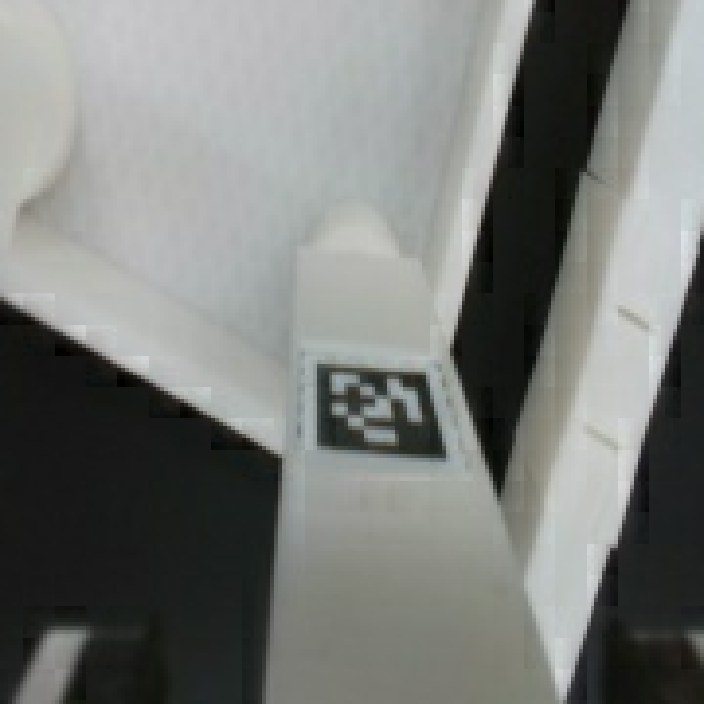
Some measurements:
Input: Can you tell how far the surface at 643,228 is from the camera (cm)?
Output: That's 16.1 cm.
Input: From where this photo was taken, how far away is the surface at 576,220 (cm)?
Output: Maybe 18.6 cm.
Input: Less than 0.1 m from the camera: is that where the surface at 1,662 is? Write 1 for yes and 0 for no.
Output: 0
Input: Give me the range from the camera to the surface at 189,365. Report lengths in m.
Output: The surface at 189,365 sits about 0.178 m away.
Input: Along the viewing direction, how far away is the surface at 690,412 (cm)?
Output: The depth is 20.1 cm.
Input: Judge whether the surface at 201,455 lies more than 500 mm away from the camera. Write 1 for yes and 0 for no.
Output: 0
